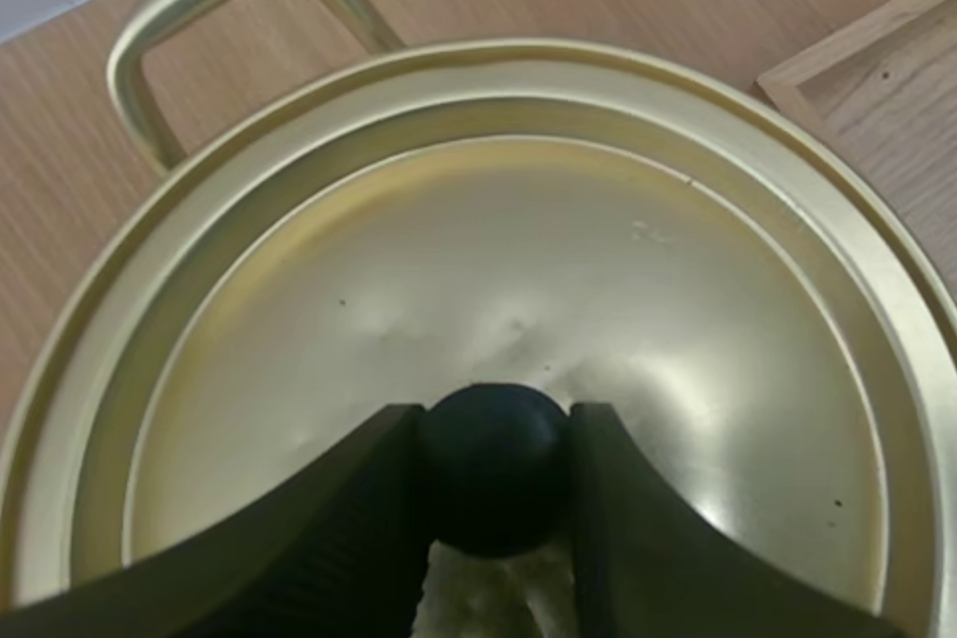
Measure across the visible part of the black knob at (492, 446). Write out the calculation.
Physical size ≈ 2.5 cm
Endpoints: (492, 384), (492, 555)
Size in the image = 555 − 384 = 171 px
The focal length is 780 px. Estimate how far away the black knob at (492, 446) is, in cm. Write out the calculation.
Distance = focal length × physical size / size in the image = 780 × 2.5 / 171 = 11.4 cm
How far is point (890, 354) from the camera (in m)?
0.140
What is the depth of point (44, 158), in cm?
23.0
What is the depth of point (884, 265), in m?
0.144
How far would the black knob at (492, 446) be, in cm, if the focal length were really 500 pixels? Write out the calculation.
Distance = focal length × physical size / size in the image = 500 × 2.5 / 171 = 7.3 cm
